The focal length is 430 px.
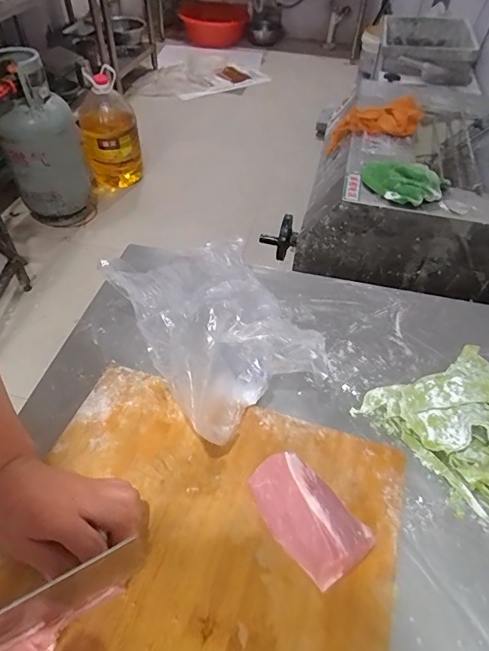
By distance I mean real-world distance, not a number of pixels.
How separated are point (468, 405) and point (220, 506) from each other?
33.0cm

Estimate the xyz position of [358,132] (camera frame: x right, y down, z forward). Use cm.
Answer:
(25.6, -43.2, 96.8)

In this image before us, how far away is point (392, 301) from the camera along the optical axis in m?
0.693

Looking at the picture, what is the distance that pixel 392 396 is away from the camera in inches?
22.03

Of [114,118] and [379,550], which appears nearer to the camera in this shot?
[379,550]

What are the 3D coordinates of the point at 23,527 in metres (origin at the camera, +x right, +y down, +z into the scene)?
(-0.190, 0.173, 0.371)

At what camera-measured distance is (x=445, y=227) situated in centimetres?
76.3

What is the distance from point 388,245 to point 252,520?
583 mm

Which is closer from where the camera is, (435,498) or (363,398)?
(435,498)

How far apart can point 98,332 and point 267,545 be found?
0.366m

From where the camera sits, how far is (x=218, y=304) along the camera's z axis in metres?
0.462

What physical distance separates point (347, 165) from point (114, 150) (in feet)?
5.833

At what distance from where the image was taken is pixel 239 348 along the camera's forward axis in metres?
0.513

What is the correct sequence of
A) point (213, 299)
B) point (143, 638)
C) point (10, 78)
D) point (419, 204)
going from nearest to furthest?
point (143, 638), point (213, 299), point (419, 204), point (10, 78)

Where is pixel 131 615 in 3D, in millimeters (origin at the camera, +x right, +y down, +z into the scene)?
(-99, 254, 378)

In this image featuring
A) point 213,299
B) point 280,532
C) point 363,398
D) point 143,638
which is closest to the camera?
point 143,638

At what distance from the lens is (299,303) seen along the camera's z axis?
2.204ft

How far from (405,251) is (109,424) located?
61.7 centimetres

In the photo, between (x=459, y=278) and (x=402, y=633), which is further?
(x=459, y=278)

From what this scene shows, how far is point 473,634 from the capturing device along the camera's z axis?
402mm

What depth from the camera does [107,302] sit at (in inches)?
25.44

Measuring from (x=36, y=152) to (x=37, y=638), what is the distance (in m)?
1.945

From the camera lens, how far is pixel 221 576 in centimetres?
40.0
